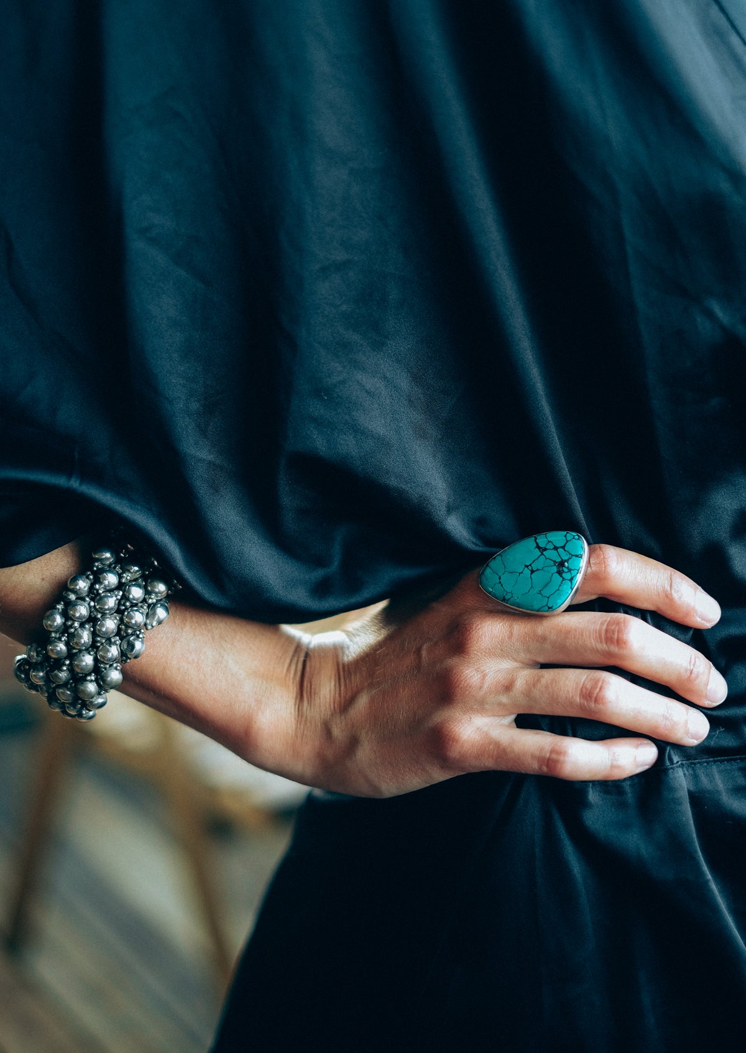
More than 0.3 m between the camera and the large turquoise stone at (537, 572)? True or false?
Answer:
true
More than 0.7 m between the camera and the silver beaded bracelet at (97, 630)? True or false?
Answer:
false
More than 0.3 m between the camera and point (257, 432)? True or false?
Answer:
true
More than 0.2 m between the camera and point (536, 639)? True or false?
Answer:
true
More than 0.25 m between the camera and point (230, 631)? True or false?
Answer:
true
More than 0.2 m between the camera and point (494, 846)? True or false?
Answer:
true
